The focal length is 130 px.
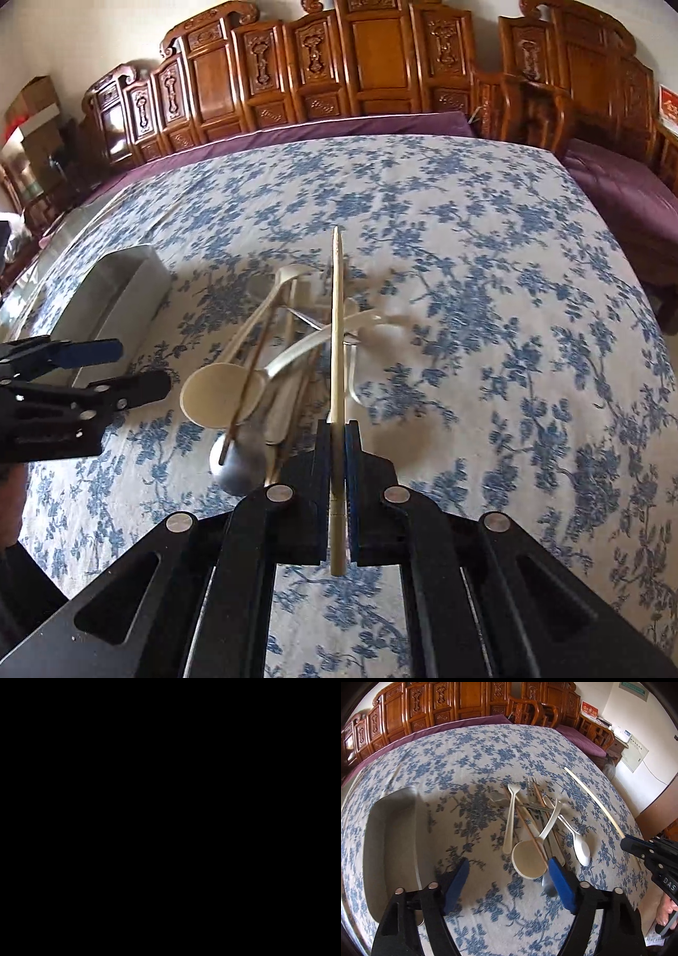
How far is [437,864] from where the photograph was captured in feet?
0.548

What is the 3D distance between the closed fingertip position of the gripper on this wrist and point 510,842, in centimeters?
6.8

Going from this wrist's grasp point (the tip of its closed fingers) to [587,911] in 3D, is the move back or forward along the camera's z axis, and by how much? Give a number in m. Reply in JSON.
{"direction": "back", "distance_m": 0.079}

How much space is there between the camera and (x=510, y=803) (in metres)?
0.232

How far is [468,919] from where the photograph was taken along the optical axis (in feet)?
0.445

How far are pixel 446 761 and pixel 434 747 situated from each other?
0.129 m

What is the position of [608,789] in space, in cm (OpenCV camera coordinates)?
(32.2, -11.6, 31.8)

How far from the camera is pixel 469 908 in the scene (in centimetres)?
14.4

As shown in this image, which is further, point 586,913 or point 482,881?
point 482,881

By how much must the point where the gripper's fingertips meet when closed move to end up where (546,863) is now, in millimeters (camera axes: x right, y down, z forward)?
(52, 18, 42)

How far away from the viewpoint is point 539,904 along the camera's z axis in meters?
0.157

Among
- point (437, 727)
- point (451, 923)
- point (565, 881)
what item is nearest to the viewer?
point (565, 881)

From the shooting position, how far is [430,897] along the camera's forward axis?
0.198ft

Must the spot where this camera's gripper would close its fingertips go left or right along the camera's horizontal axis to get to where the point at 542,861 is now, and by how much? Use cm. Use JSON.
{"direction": "right", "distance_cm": 4.7}

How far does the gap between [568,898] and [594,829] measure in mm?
212

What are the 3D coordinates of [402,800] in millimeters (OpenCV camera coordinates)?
(-197, -46, 176)

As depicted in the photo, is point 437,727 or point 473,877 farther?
point 437,727

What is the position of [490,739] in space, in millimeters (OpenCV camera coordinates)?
(-63, -284, 357)

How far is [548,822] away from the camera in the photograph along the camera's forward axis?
7.85 inches

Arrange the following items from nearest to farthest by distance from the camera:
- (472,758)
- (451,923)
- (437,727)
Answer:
(451,923) < (472,758) < (437,727)

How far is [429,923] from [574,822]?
25.9 cm

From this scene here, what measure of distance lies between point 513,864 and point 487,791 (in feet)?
0.494

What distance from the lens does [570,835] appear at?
8.60 inches

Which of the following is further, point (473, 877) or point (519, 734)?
point (519, 734)

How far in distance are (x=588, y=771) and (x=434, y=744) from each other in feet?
1.741

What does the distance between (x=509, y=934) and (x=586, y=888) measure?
0.132 metres

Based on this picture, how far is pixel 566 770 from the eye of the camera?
31.8cm
